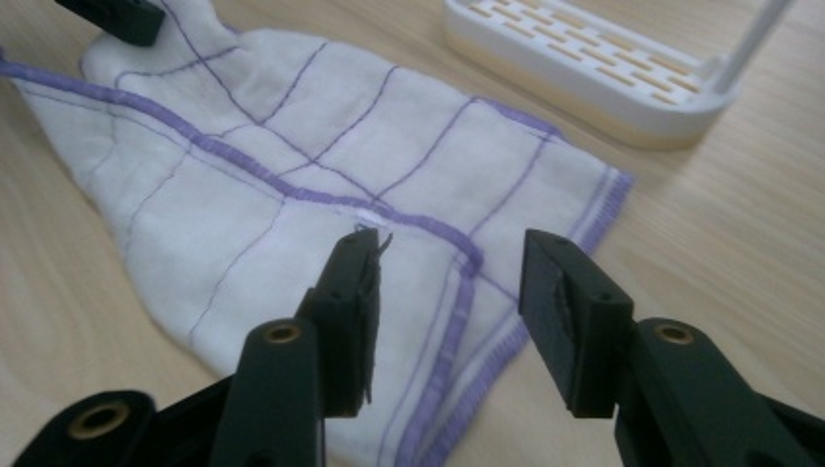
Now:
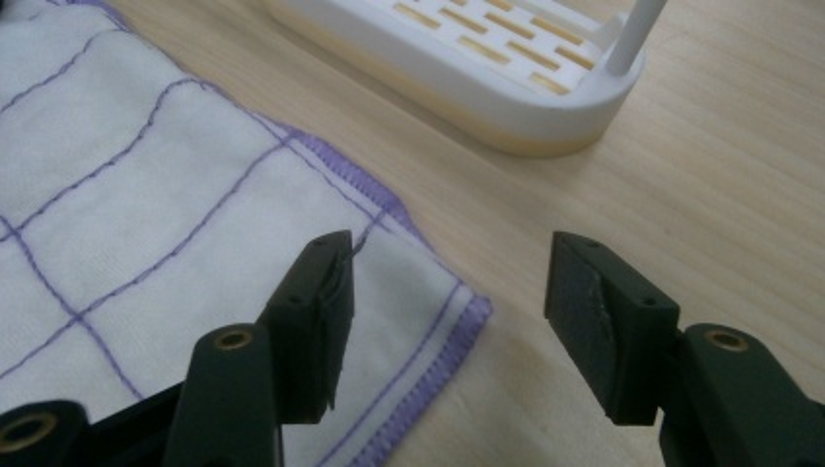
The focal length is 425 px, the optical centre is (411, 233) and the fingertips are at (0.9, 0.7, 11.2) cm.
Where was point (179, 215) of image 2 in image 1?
[417, 143]
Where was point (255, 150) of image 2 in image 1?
[459, 102]
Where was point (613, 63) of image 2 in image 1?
[717, 85]
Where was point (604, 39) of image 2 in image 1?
[704, 72]
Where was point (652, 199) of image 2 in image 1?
[743, 183]
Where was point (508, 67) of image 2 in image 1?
[634, 88]
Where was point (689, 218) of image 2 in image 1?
[772, 196]
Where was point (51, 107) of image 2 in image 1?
[315, 84]
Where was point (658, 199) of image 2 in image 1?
[748, 183]
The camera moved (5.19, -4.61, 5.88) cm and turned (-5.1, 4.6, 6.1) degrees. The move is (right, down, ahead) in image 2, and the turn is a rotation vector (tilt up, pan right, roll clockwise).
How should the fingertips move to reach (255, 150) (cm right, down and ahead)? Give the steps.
Match in image 1: (459, 102)
Lens distortion: small
Corrected for the turn = (459, 102) rotated by (5.1, -4.6, -6.1) degrees = (409, 57)
Shift in x = 409 - 255 = 154 px
Pixels from centre = 409 - 411 = -2 px
Depth = (focal length * move right - pixels from centre * move ahead) / shift = (425 * 5.19 - (-2) * 5.88) / 154 = (2205.75 - (-11.76)) / 154 = 2217.51 / 154 = 14.4 cm
Right of the camera = (x - centre x) * depth / focal length = (255 - 411) * 14.4 / 425 = -5.3 cm
Down from the camera = (y - centre y) * depth / focal length = (150 - 233) * 14.4 / 425 = -2.8 cm
Offset = (right, down, depth) - fingertips = (-5.3, -2.8, 14.4) - (0.9, 0.7, 11.2) = (-6.2, -3.5, 3.2) cm
If I closed now, would that point be between the fingertips? no
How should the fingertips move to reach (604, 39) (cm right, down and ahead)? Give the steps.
Match in image 1: (704, 72)
Lens distortion: too large to triangulate
Estimated depth: about 15.7 cm
Right of the camera = (x - centre x) * depth / focal length = (604 - 411) * 15.7 / 425 = 7.1 cm
Down from the camera = (y - centre y) * depth / focal length = (39 - 233) * 15.7 / 425 = -7.2 cm
Offset = (right, down, depth) - fingertips = (7.1, -7.2, 15.7) - (0.9, 0.7, 11.2) = (6.2, -7.9, 4.5) cm
If I closed now, would that point be between the fingertips? no
